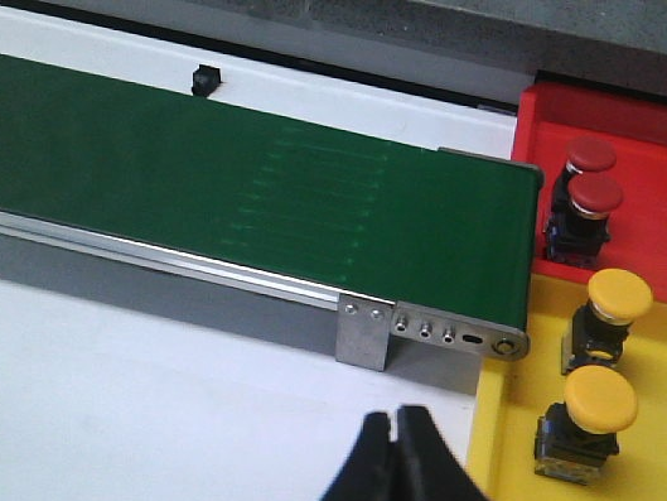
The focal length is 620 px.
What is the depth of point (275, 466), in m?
0.361
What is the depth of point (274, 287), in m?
0.368
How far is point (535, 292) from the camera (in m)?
0.445
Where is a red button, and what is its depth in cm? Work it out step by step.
Pixel: (591, 154)
Edges: (568, 153), (614, 153)
Apparent size = 614 − 568 = 46 px
Real size ≈ 3.4 cm
Distance = focal length × real size / apparent size = 620 × 3.4 / 46 = 45.8 cm
